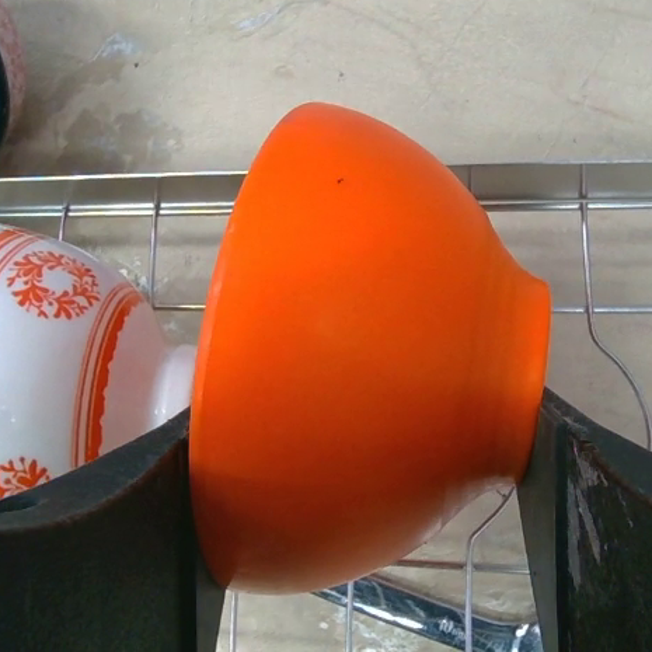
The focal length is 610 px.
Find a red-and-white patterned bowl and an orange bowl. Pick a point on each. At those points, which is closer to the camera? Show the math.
Red-and-white patterned bowl: pixel (25, 372), depth ≈ 13.6 cm
Orange bowl: pixel (372, 351), depth ≈ 9.6 cm
Compare the depths: 9.6 < 13.6
Answer: orange bowl
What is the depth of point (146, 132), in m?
0.28
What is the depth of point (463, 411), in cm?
10.5
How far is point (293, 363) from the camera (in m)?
0.09
